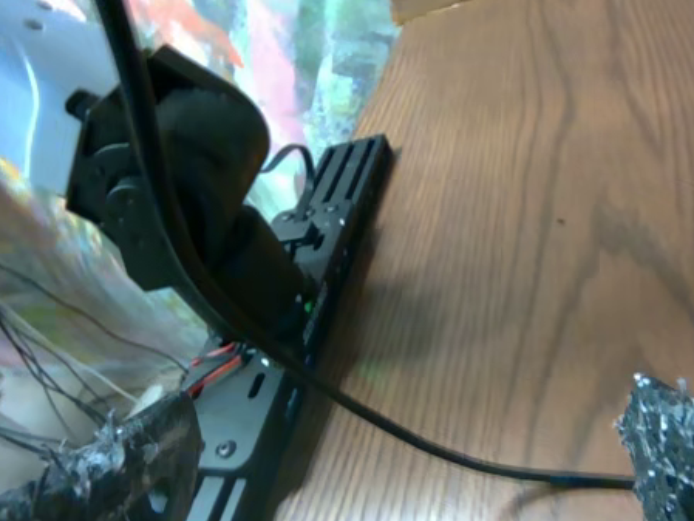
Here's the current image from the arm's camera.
How much greater is the camera distance to the spot at <226, 427> than to the spot at <68, 155>, in mm?
~49 millimetres
Work out how much farther the spot at <112, 395> lies from the camera than the spot at <398, 504> does. Report lengths in mm.
~1528 millimetres
depth from camera for the spot at <524, 314>
Report lengths in mm.
~262 millimetres
Kindly provide the distance between the spot at <112, 395> and the spot at <226, 427>. Report lengths in mm.
~1693 millimetres
Is the spot at <676, 104> set back farther from the camera than the spot at <685, 246>?
yep
